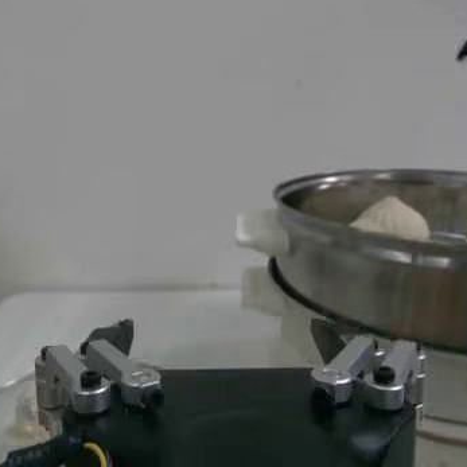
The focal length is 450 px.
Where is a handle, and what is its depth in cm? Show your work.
Location: (260, 233)
Opposite edges: (236, 233), (287, 233)
Size in the image = 287 - 236 = 51 px
Physical size ≈ 4.5 cm
Distance from the camera = focal length · physical size / size in the image = 450 · 4.5 / 51 = 39.7 cm
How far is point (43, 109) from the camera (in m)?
0.666
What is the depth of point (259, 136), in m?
0.677
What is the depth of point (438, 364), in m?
0.290
